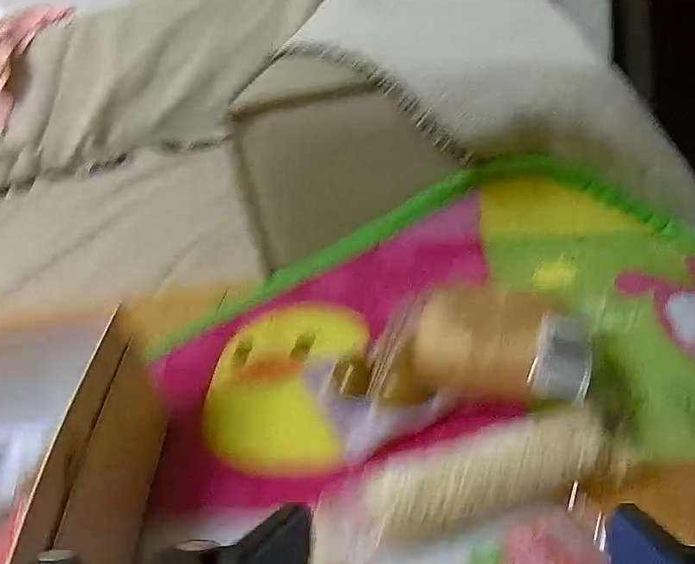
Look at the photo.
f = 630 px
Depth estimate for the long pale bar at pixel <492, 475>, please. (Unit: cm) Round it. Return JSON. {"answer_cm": 22}
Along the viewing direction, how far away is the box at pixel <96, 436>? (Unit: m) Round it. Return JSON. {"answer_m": 0.24}
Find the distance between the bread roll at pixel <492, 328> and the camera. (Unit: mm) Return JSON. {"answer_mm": 267}
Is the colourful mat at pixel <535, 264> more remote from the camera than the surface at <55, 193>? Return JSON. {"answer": false}
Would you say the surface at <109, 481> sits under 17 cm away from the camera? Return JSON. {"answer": false}
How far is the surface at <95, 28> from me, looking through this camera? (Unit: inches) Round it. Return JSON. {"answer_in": 39}
